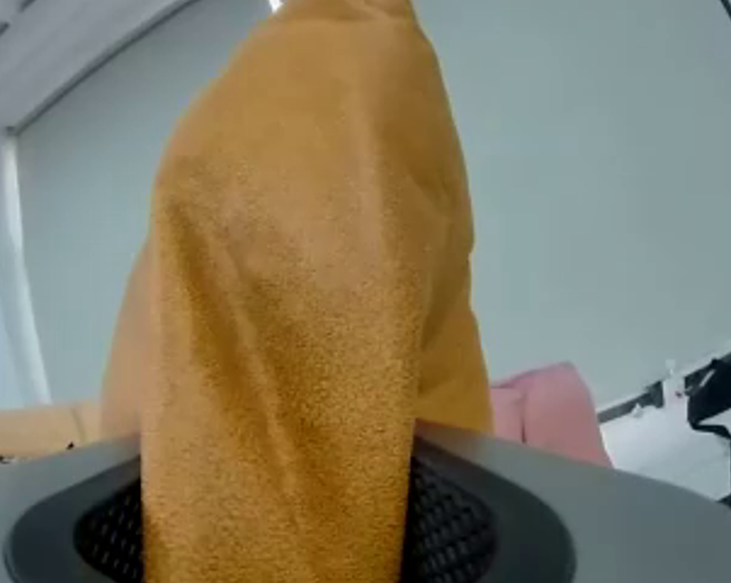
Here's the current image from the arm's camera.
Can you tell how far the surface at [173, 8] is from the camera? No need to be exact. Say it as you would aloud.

one hundred thirteen centimetres

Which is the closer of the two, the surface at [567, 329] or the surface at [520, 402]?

the surface at [520, 402]

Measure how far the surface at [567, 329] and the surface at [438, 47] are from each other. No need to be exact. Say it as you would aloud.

ninety-nine centimetres

